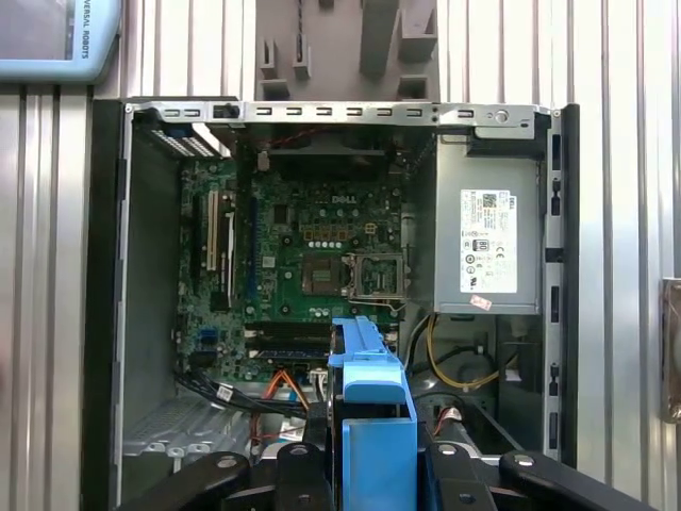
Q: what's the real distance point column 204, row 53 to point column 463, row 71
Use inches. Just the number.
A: 11.9
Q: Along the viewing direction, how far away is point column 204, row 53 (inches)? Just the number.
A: 19.3
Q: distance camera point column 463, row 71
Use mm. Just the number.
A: 485
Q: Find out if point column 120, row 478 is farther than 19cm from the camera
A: Yes
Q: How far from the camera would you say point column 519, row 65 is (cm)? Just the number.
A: 48.4
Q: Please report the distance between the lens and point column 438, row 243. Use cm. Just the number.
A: 31.8
